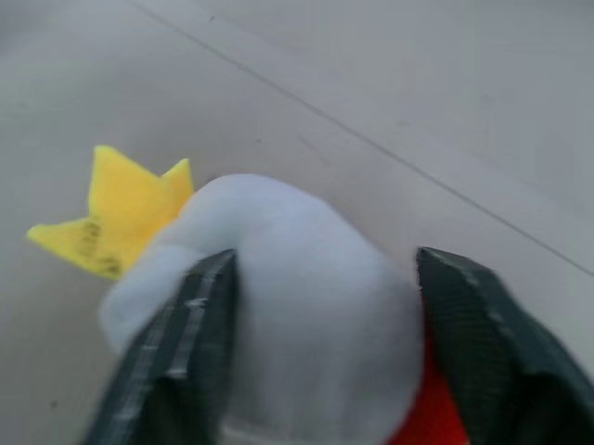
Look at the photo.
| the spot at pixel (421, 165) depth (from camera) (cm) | 15.0 |
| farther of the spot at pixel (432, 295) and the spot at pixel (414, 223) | spot at pixel (414, 223) |
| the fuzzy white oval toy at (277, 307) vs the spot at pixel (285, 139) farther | spot at pixel (285, 139) |
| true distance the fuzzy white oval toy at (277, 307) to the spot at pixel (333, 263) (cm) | 1.7 |
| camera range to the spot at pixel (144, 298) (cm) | 9.1 |
